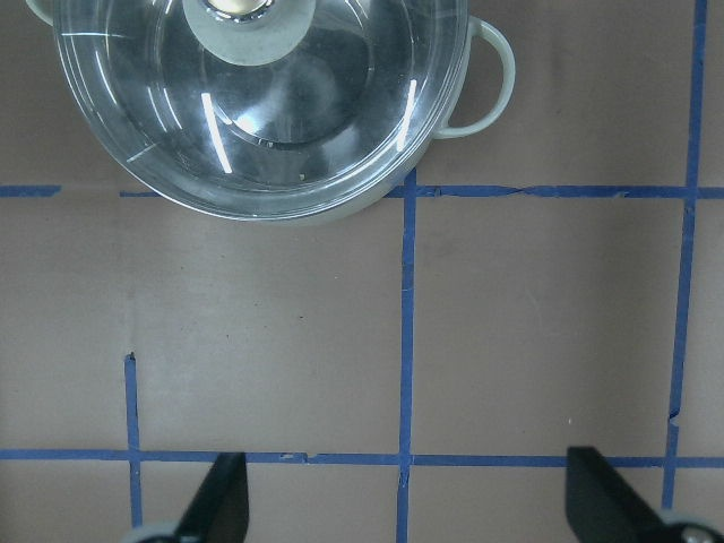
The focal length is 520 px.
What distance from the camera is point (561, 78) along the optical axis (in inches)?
17.00

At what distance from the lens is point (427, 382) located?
461 millimetres

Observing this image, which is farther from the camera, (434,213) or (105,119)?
(434,213)

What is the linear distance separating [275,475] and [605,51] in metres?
0.463

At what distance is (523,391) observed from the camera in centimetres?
46.0

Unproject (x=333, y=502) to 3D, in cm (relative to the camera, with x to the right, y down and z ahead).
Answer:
(-3.3, 21.3, 47.4)

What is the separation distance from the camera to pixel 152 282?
0.456 metres

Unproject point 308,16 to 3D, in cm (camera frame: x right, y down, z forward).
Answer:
(-3.2, -13.1, 27.2)

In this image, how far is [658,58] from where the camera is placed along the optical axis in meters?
0.429

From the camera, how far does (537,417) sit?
0.463m

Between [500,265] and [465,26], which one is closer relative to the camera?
[465,26]

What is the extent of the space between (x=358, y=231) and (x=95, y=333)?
0.249 meters

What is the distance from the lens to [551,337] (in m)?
0.455

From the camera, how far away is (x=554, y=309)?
0.452 metres

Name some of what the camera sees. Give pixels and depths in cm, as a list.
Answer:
- lid [261, 102]: 41.3 cm

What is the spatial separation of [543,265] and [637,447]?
0.186m

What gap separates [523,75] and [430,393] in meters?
0.281

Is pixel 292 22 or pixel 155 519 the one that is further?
pixel 155 519
